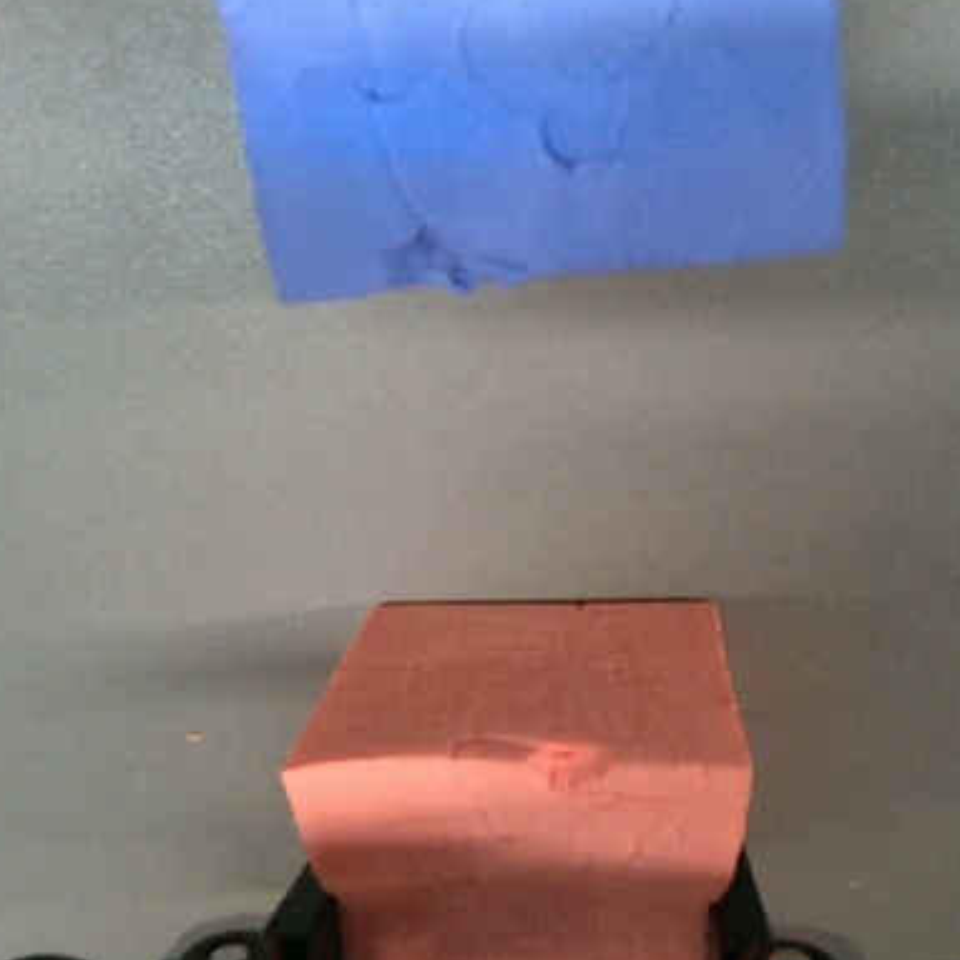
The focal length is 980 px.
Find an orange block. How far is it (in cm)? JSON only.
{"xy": [518, 780], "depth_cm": 12.3}
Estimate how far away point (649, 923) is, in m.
0.130
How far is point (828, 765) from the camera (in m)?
0.195
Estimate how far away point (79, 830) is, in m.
0.199
